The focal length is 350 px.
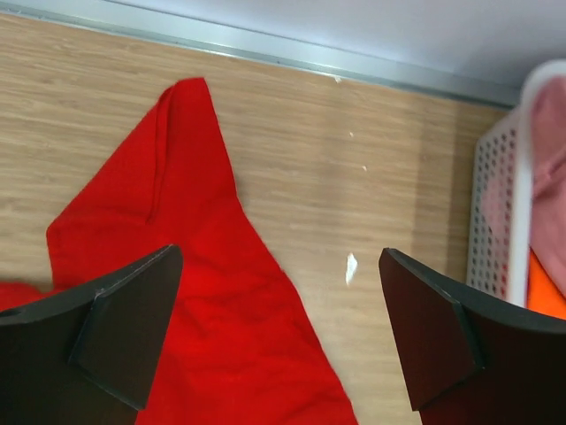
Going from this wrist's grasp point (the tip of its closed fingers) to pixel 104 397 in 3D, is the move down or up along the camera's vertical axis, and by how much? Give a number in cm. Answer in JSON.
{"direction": "down", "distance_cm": 2.9}

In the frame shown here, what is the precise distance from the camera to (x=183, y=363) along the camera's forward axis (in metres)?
0.312

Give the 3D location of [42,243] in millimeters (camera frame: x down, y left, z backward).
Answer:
(27, 208, -295)

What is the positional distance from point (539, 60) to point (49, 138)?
1.529ft

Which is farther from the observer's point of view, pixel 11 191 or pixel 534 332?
pixel 11 191

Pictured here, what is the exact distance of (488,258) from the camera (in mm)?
325

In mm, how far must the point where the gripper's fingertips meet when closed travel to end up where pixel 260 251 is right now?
181

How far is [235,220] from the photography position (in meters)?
0.325

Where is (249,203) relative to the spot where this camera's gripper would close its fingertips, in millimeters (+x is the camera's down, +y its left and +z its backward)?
(-26, 30, -180)

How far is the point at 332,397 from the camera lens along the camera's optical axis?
0.336 m

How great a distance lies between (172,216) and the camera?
1.033ft

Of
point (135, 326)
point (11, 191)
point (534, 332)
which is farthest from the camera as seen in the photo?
point (11, 191)

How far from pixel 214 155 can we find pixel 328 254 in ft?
0.478

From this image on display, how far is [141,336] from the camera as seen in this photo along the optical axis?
0.359 feet

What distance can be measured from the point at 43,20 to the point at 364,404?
46.5cm

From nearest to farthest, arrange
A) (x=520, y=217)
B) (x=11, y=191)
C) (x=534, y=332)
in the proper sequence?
(x=534, y=332), (x=520, y=217), (x=11, y=191)

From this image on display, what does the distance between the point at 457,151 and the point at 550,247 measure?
14.8 centimetres

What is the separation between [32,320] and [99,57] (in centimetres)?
31.3

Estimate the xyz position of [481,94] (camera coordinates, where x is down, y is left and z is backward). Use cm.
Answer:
(-13.1, -22.0, -38.3)

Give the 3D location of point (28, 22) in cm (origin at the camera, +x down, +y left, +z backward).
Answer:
(-16.4, 22.1, -29.7)

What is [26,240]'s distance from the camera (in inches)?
11.54

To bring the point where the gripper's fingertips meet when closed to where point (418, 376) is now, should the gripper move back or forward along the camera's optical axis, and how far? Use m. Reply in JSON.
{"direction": "back", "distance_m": 0.044}

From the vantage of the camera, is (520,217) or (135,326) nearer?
(135,326)

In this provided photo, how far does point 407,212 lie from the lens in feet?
1.181

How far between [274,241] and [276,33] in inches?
7.94

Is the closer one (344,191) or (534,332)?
(534,332)

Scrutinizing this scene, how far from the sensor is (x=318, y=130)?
0.344m
